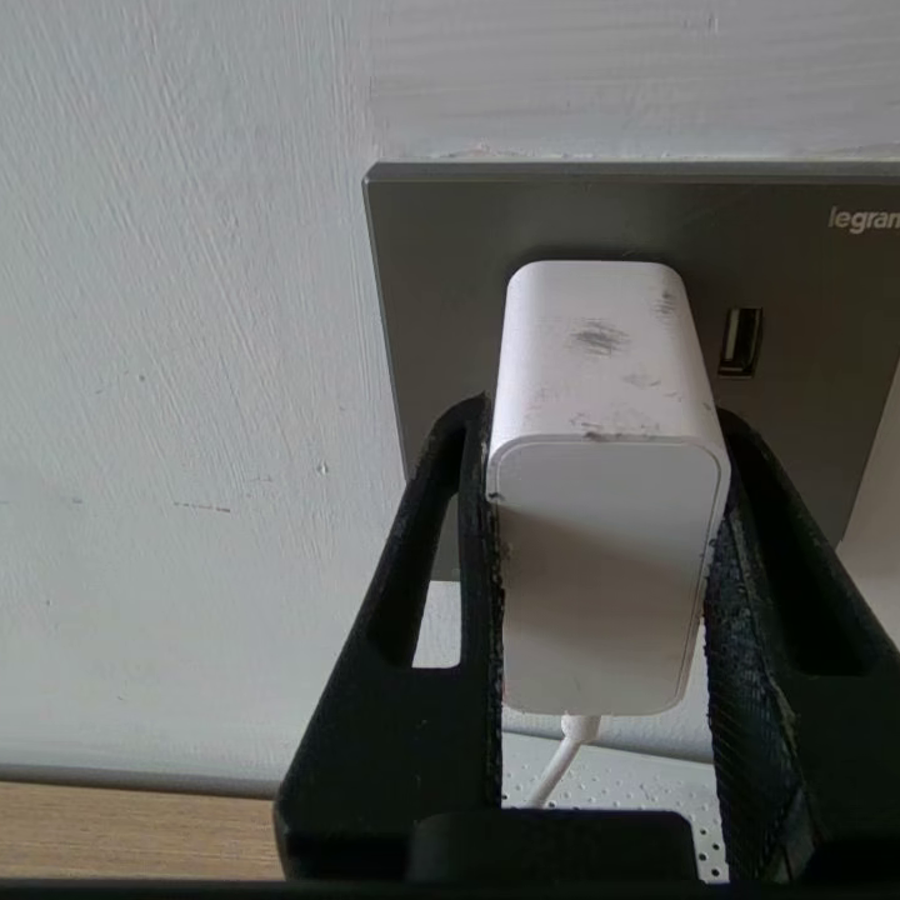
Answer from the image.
Give the 3D coordinates of the dark grey wall socket relative to the camera origin, in centimeters, with the axis convention x right, y down, z forward.
Answer:
3.9, -3.3, 11.8
Estimate the camera-relative 3D coordinates of the white adapter. Units: centimeters. Axes: x right, y down, z forward.
Answer:
1.0, -0.2, 9.6
